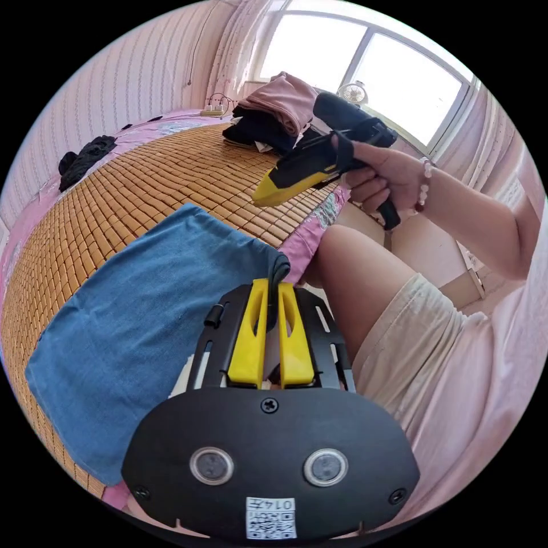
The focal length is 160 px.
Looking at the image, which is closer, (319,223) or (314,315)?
(314,315)

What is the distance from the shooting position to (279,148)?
18.46 inches

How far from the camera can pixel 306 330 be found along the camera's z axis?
0.267ft

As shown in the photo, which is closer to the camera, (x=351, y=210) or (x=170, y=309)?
(x=170, y=309)

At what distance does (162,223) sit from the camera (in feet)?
0.786

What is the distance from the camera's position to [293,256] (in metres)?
0.311

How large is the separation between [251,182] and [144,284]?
345 mm

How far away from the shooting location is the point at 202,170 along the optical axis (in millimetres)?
371

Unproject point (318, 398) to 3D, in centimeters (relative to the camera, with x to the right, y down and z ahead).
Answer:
(1.5, 4.2, 4.8)

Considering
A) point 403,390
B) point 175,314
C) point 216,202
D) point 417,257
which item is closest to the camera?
point 403,390

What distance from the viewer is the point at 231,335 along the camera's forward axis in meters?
0.076

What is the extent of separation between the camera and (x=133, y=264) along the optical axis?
0.196 meters

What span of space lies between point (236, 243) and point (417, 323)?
0.942 ft

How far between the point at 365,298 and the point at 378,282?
3.2cm

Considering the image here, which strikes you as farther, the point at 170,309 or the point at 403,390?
the point at 170,309

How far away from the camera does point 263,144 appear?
46.3 centimetres

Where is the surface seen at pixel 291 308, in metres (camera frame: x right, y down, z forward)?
(0.009, 0.017, 0.096)

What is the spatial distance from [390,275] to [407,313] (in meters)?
0.072

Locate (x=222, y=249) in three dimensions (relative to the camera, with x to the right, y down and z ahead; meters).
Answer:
(-0.087, -0.049, 0.247)

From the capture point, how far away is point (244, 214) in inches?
12.31

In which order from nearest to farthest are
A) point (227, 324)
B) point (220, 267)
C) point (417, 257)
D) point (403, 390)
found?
point (227, 324) < point (403, 390) < point (220, 267) < point (417, 257)

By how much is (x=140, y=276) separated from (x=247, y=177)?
0.357 meters

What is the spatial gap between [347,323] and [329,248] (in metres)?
0.171
